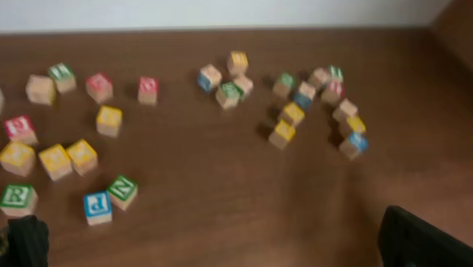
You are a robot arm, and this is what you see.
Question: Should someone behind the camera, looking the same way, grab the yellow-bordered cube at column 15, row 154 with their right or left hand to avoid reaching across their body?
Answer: Left.

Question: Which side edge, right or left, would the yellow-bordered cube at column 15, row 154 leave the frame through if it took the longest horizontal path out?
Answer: Right.

